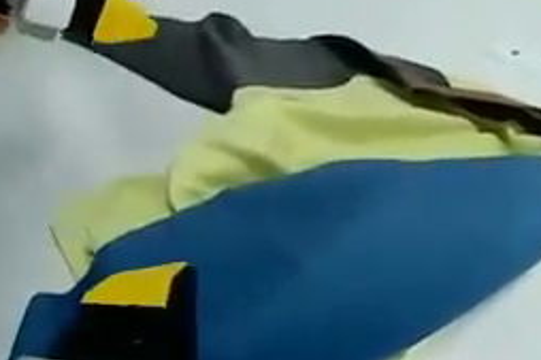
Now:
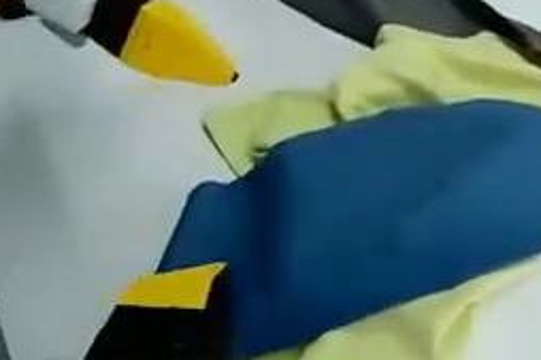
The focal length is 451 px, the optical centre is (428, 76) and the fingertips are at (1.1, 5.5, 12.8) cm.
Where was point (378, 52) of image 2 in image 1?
[222, 123]
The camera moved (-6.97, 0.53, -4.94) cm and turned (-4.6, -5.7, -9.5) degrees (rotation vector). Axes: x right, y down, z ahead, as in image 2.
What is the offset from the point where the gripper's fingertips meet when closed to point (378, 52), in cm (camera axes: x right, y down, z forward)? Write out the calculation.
Match in image 1: (222, 123)
Lens distortion: too large to triangulate
Depth by eye ≈ 32.0 cm
Right of the camera = (x − centre x) × depth ÷ focal length = (378 − 428) × 32.0 ÷ 451 = -3.5 cm
Down from the camera = (y − centre y) × depth ÷ focal length = (52 − 76) × 32.0 ÷ 451 = -1.7 cm
Offset = (right, down, depth) − fingertips = (-3.5, -1.7, 32.0) − (1.1, 5.5, 12.8) = (-4.6, -7.2, 19.2) cm
Would the fingertips close on that exact spot? no
